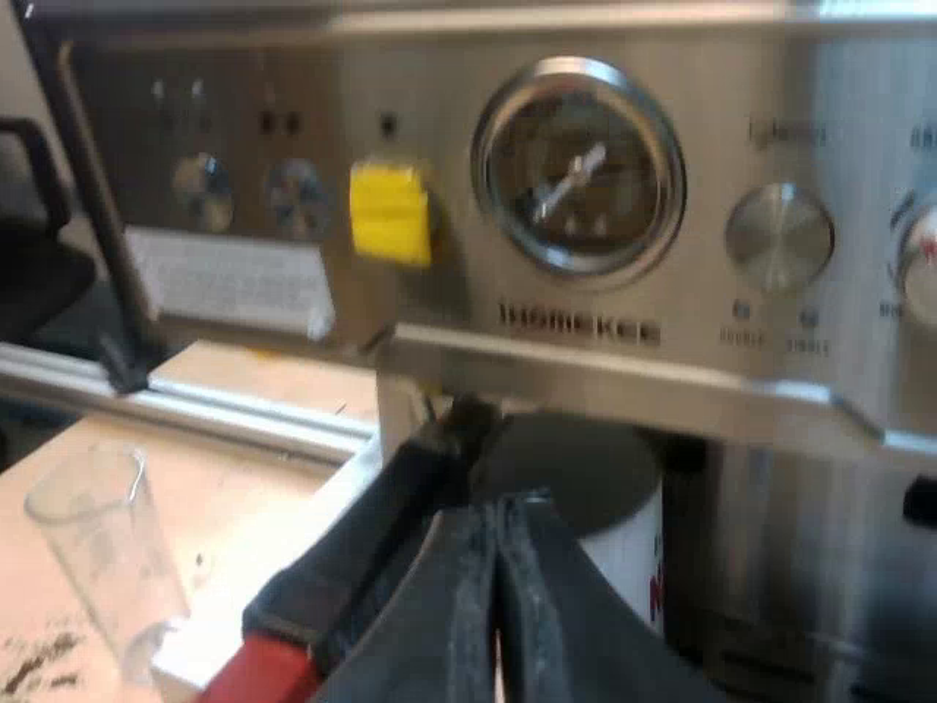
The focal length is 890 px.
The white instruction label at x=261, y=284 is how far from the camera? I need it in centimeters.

24.8 centimeters.

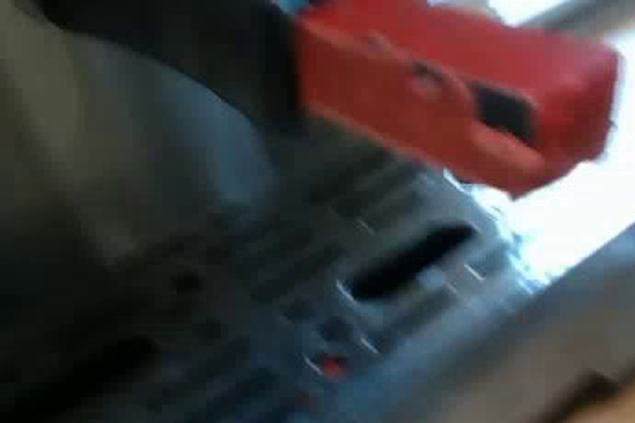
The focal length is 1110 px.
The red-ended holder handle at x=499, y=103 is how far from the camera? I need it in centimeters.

14.6 centimeters.

